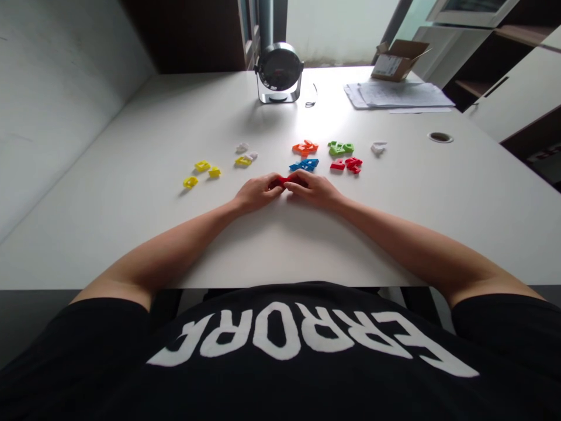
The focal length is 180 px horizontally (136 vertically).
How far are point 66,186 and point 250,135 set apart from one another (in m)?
0.534

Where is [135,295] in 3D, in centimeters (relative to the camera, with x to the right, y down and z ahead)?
(-19.9, 15.4, 23.6)

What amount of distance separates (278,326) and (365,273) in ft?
0.617

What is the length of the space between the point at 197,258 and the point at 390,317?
0.310m

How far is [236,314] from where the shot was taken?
25.6 cm

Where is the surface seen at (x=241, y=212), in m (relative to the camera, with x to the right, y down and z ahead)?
(-0.080, 0.005, 0.361)

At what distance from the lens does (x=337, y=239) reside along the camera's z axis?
0.360 meters

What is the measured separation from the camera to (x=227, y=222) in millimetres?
353

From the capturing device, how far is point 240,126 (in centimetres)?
59.6

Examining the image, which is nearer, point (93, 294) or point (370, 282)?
point (93, 294)

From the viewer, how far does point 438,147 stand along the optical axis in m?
0.538

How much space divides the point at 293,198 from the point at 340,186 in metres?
0.125

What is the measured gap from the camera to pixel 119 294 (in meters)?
0.225

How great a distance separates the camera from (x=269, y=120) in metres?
0.626

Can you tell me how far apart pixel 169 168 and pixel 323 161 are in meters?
0.422

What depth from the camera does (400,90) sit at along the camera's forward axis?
0.718m

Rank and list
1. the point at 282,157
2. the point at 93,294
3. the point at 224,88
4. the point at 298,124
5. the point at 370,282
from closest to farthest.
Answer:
the point at 93,294
the point at 370,282
the point at 282,157
the point at 298,124
the point at 224,88

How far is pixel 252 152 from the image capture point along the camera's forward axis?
0.496m

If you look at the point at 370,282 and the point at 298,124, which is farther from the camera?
the point at 298,124

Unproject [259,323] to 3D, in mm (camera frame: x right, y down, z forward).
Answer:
(-27, 190, 231)

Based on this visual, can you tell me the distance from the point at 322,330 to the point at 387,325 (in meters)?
0.103

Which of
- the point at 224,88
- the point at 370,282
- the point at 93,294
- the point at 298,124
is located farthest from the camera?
the point at 224,88

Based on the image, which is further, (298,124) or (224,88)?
(224,88)
